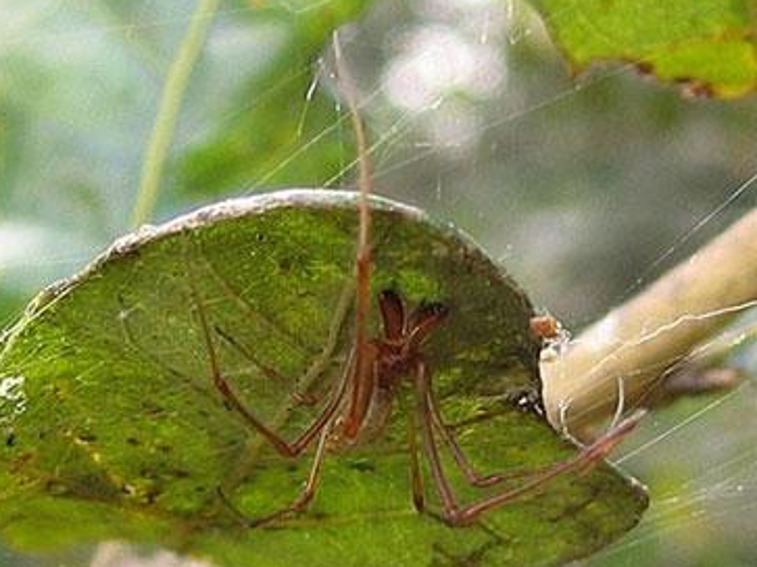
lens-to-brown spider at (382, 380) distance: 141 millimetres
